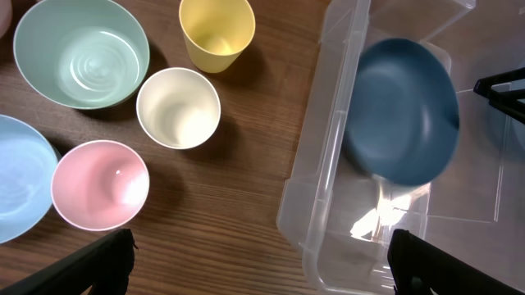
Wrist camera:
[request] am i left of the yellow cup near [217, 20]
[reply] no
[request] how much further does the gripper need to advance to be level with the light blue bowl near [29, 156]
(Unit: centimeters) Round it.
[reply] About 18 centimeters, forward only.
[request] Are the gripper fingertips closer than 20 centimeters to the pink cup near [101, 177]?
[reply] no
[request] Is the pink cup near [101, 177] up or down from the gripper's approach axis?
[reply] For pointing at the pink cup near [101, 177], the required vertical shift in the gripper's own frame is down.
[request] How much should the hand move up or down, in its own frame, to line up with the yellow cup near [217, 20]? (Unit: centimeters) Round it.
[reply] The gripper's vertical error to the yellow cup near [217, 20], expressed in its own frame, is 7 centimeters up.
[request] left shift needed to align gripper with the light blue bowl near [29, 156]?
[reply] yes
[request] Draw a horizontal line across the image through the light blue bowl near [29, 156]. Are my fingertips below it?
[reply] Yes.
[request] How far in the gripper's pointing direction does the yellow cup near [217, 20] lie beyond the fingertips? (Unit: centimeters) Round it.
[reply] It's 29 centimeters.
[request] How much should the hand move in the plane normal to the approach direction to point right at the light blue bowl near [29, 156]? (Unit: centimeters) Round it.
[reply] Go 25 centimeters to the left and 6 centimeters down.
